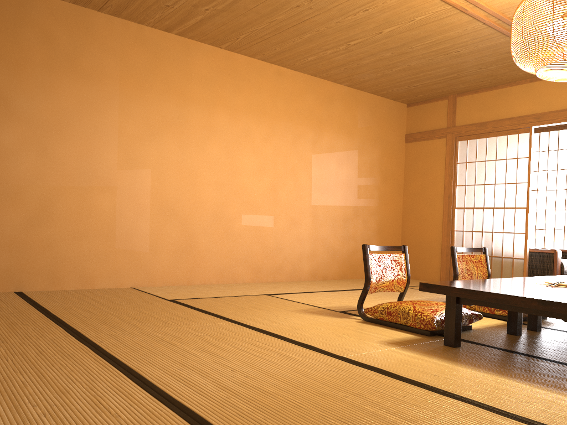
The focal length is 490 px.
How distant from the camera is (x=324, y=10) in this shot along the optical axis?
13.7ft

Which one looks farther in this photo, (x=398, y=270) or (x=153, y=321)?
(x=398, y=270)

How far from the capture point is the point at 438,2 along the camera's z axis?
394 centimetres

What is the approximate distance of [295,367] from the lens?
2.25 meters

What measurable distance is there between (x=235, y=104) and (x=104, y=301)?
8.47 feet

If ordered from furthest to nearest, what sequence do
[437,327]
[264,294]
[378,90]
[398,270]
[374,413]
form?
[378,90] > [264,294] > [398,270] > [437,327] > [374,413]

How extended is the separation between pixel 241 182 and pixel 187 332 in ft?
9.07

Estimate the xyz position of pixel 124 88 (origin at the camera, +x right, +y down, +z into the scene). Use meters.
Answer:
(-1.48, -1.25, 4.57)

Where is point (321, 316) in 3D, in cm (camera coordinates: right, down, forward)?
(28, 69, 360)

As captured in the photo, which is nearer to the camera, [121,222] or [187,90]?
[121,222]

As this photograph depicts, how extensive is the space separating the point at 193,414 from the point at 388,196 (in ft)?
18.5

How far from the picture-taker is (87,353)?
2312 mm

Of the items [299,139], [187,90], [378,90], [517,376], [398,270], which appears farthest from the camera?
[378,90]

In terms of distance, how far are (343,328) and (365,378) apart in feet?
3.42

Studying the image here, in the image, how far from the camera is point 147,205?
4732 millimetres

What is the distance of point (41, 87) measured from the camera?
4.15m

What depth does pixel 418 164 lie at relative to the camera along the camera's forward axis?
22.6 ft

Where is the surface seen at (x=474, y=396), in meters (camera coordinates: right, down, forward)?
(0.76, 0.69, 1.95)

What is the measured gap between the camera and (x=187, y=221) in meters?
5.00

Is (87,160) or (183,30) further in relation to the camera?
(183,30)

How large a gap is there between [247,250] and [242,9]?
2.48 meters

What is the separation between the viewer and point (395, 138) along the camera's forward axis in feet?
22.8

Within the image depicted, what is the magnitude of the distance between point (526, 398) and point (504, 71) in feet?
14.8
